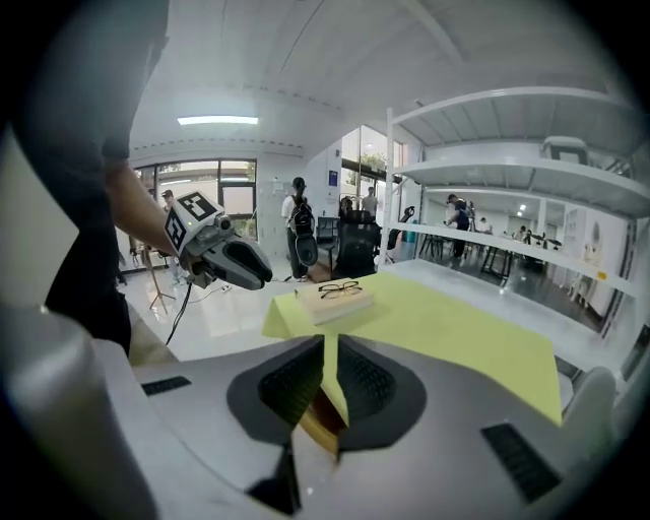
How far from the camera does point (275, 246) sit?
3768 mm

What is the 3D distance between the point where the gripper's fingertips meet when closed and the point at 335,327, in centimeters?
31.0

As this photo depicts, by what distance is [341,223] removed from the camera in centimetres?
192.1

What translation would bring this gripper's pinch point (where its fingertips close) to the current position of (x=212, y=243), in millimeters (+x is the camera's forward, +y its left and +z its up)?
(108, 178, 80)

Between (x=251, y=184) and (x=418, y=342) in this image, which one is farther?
(x=251, y=184)

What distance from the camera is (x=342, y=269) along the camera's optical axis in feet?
6.271

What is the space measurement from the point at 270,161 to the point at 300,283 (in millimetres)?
3366

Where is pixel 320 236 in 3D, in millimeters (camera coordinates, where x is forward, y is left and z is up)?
(4629, 211, 718)

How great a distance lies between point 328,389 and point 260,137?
14.542 ft

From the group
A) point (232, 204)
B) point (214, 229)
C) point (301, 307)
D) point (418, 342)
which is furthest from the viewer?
point (232, 204)

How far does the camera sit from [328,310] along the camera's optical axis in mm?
407

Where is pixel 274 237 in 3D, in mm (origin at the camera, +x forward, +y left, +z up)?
(3697, 1313, 563)

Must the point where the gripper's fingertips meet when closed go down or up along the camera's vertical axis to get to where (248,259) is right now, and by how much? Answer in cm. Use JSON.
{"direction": "up", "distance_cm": 5.3}

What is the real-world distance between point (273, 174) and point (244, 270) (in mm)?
4375

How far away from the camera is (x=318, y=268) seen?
283.2 centimetres

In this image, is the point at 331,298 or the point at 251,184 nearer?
the point at 331,298

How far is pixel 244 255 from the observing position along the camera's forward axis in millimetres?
269

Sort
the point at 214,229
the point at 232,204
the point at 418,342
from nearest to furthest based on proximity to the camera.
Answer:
the point at 214,229 < the point at 418,342 < the point at 232,204

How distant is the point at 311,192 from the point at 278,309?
14.223 ft

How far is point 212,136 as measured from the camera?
8.175 feet

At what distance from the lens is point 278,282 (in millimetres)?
2483

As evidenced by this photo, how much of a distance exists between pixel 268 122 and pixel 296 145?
1.276 m

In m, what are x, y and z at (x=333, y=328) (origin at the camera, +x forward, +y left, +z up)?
(0.385, -0.017, -0.182)

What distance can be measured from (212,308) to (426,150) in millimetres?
3074

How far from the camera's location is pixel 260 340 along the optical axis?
4.230 feet

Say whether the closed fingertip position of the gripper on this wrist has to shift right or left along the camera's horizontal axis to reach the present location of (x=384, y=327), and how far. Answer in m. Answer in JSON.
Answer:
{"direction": "right", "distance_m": 0.164}

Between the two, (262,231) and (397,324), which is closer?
(397,324)
